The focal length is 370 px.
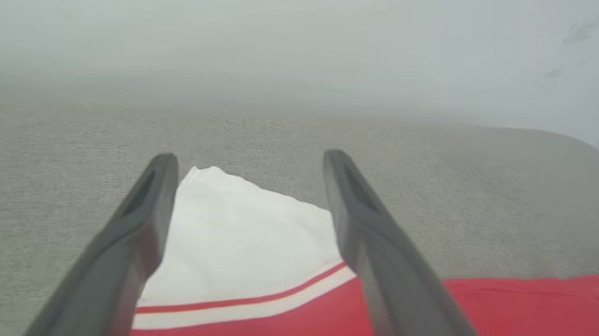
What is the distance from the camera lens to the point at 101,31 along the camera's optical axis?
1.484 feet

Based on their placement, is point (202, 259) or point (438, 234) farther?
point (438, 234)

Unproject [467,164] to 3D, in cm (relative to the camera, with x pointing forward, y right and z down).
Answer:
(46.2, 20.0, -0.5)

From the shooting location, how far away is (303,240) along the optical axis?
0.306 metres

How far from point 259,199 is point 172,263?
0.091m

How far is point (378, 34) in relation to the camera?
576 millimetres

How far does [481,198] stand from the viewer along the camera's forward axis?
41.7 cm

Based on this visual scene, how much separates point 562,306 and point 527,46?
0.518 metres

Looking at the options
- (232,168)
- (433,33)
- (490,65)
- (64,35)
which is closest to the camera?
(232,168)

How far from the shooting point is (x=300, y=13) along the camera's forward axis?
1.673 ft

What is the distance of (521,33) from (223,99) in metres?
0.533

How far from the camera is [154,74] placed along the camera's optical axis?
0.519 metres

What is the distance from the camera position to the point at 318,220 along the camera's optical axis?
1.067 feet

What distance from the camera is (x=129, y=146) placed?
32.4 cm

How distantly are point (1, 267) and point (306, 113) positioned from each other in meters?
0.507

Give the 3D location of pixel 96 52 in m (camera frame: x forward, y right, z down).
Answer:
(0.471, -0.277, -0.158)

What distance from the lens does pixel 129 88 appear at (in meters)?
0.524

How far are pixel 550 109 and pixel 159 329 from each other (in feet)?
3.009

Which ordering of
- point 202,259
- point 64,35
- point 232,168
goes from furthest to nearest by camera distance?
point 64,35
point 232,168
point 202,259

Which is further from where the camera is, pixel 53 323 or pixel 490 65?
pixel 490 65

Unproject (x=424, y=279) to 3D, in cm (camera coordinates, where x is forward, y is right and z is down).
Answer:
(7.2, 2.3, 2.0)

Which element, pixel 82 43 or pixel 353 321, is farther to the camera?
pixel 82 43

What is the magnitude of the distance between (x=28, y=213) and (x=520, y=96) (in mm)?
861
